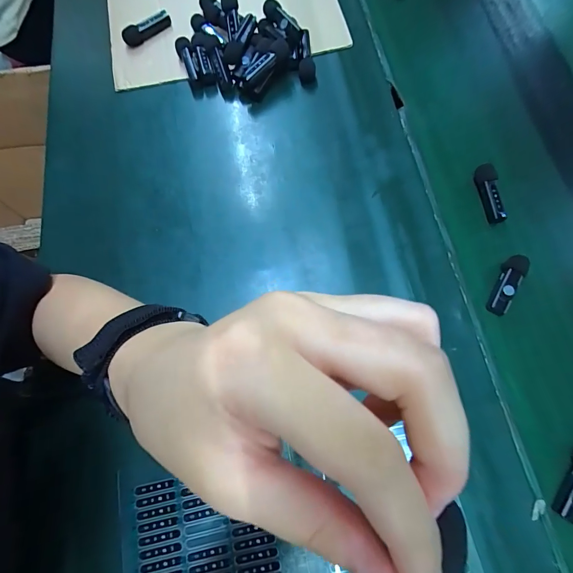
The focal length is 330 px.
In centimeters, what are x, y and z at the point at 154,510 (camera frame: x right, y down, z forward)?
(-10.6, 18.0, 27.0)

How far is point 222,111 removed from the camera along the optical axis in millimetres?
400

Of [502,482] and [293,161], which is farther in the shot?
[293,161]

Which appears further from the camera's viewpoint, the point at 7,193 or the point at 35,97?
the point at 7,193

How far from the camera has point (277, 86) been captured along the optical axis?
15.88 inches

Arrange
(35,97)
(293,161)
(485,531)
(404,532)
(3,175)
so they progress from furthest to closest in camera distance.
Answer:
(3,175)
(35,97)
(293,161)
(485,531)
(404,532)

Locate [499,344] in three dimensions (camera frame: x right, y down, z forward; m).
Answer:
(0.209, 0.057, 0.328)

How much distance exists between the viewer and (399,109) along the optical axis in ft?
1.315

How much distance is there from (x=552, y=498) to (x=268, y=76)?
1.624 feet

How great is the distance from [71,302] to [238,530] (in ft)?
0.713

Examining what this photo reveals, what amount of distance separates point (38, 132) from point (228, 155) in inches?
20.08

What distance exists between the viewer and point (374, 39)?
0.432m

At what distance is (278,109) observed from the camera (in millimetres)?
403

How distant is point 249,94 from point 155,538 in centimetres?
44.4

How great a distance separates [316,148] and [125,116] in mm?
238

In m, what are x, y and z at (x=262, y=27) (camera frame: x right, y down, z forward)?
(-0.030, -0.315, 0.408)

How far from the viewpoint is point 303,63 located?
1.291 feet

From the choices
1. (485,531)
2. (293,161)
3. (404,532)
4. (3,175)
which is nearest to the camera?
(404,532)

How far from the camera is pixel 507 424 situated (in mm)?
290

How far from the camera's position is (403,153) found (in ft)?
1.245

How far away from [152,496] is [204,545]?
5.6cm

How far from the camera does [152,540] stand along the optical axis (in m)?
0.263
